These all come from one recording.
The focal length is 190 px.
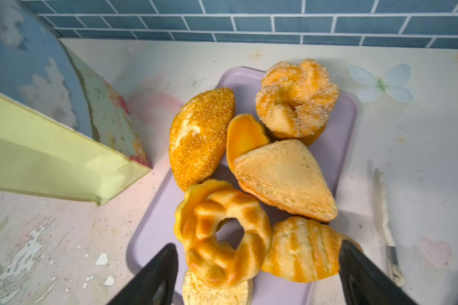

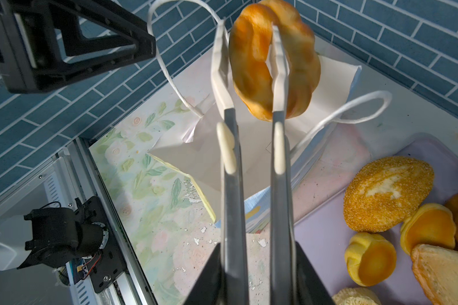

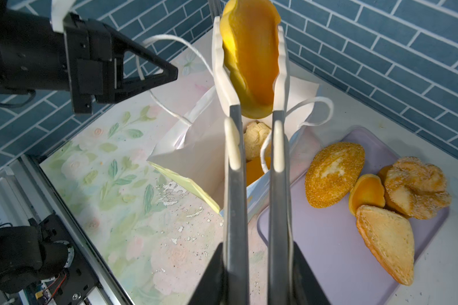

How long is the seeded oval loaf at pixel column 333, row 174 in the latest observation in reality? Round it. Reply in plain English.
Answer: Measured along its longest side, the seeded oval loaf at pixel column 333, row 174 in the latest observation is about 6 inches.
